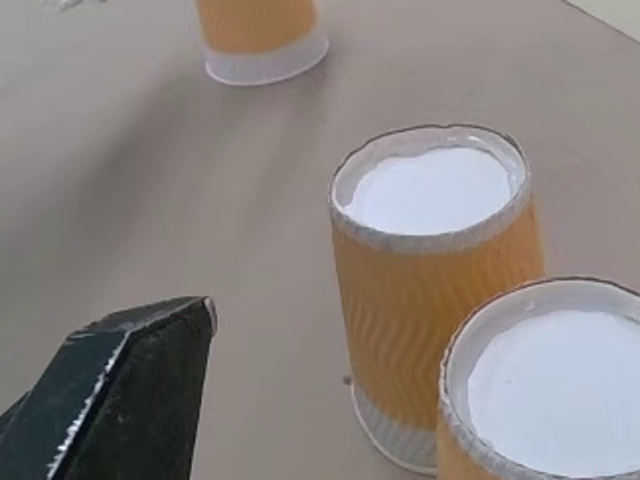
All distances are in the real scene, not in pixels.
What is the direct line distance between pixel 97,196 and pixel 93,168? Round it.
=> 1 inch
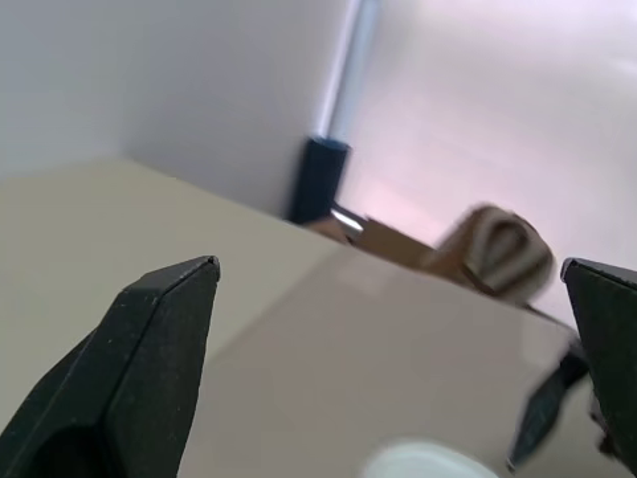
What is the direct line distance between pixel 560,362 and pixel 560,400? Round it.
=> 1 inch
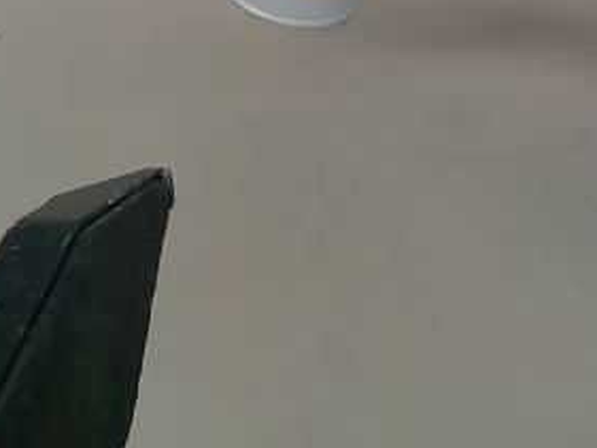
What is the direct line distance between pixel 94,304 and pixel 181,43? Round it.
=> 11 inches
